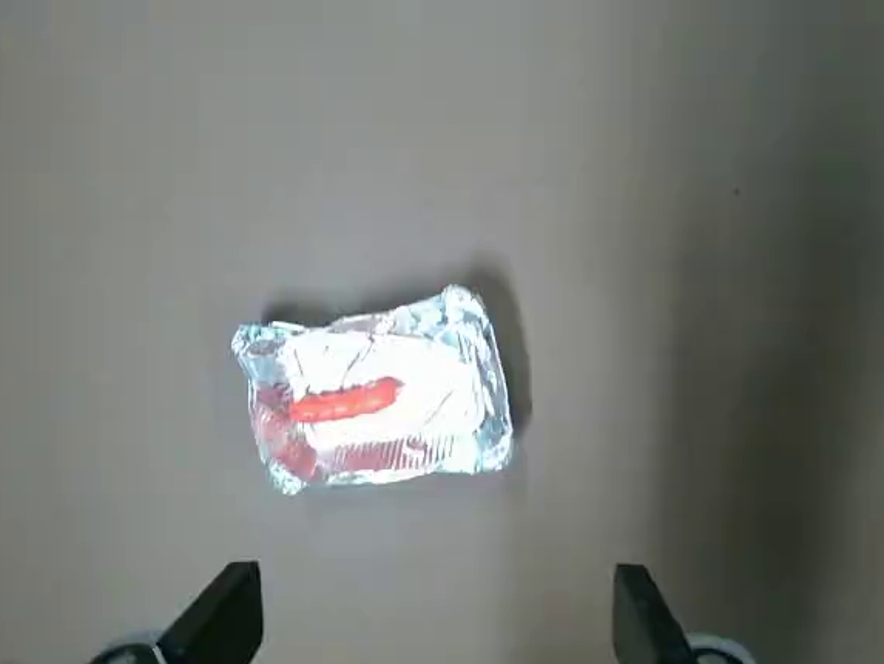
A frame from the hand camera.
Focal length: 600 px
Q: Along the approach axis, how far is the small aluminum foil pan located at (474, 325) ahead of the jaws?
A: 35.1 centimeters
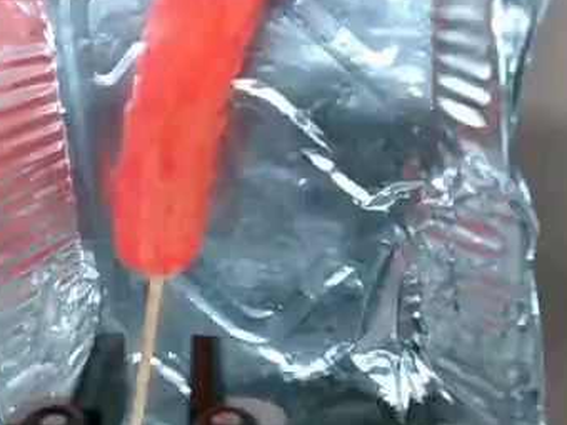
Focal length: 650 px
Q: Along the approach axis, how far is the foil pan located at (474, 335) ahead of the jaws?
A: 1.0 centimeters
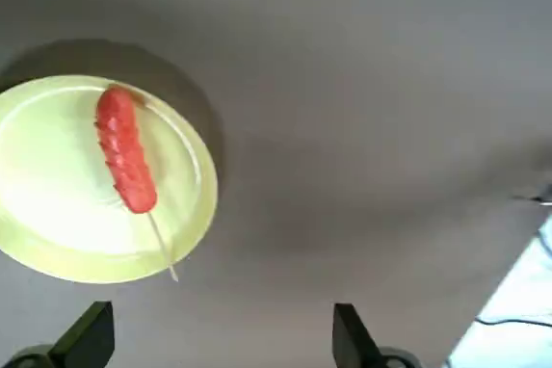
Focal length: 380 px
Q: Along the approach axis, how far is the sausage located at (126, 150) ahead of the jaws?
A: 10.6 centimeters
